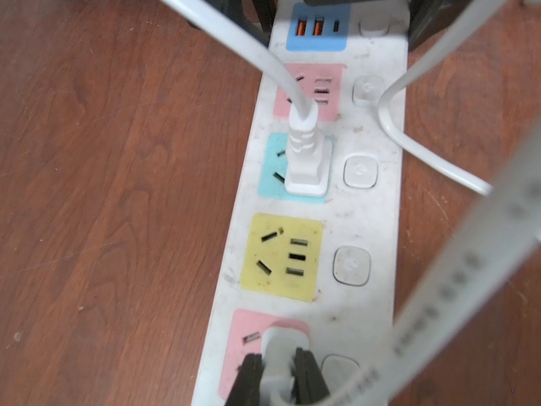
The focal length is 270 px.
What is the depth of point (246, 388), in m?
0.075
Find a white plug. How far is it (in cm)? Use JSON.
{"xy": [310, 149], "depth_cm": 11.2}
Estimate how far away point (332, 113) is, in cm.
13.9
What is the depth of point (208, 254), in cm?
15.6
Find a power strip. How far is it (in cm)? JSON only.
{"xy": [307, 272], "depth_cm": 11.9}
